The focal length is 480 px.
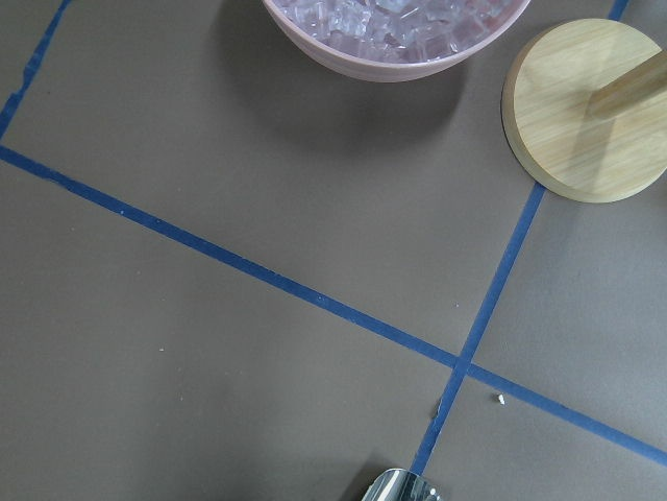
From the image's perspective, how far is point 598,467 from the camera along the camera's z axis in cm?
37.6

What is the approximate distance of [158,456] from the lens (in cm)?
35.6

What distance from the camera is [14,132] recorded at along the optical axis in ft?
1.201

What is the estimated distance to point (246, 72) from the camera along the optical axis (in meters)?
0.380

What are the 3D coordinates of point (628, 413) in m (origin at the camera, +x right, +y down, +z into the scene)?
(0.233, 0.130, 0.380)

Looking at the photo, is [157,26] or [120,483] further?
[157,26]

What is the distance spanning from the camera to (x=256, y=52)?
1.253ft

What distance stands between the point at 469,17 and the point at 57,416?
1.334ft

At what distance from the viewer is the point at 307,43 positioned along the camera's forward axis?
300 mm

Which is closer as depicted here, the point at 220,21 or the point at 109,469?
the point at 109,469

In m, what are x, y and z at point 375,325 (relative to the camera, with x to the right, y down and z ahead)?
(0.032, 0.059, 0.373)

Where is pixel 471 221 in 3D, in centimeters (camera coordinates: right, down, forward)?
(10.9, -2.2, 38.3)

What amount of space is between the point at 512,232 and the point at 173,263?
0.873 ft

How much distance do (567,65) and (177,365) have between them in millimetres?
384

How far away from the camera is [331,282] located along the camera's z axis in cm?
37.3

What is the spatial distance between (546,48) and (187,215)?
313 millimetres

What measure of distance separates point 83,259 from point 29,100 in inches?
5.11

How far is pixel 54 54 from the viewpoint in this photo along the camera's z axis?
372 mm

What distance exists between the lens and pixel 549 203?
38.9cm

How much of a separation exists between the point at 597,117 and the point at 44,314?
452 millimetres
